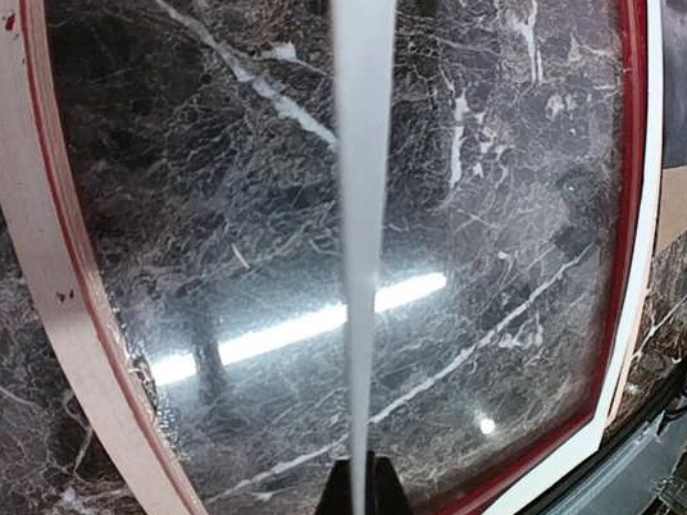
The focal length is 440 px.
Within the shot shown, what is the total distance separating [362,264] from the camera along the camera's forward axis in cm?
17.1

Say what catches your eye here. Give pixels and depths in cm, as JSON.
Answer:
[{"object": "mat", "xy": [364, 190], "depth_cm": 16.2}]

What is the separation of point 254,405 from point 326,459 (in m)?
0.053

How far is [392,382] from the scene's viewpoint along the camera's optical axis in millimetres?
199

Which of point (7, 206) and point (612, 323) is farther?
point (612, 323)

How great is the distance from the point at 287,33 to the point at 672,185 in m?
0.325

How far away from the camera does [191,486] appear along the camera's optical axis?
16.4cm

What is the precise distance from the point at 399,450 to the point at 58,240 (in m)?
0.189

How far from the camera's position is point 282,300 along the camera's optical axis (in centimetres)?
16.0

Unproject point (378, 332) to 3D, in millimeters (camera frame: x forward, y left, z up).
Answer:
(185, -15, -32)

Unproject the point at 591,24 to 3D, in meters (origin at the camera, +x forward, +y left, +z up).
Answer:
(0.197, -0.140, 0.130)

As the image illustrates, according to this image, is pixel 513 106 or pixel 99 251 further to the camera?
pixel 513 106

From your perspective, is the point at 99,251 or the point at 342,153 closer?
the point at 99,251

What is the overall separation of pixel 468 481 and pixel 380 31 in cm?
26.9

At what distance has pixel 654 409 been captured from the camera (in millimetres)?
450

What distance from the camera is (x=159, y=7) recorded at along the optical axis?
0.111 m

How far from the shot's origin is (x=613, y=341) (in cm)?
29.0

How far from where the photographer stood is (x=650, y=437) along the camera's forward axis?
48.3 cm
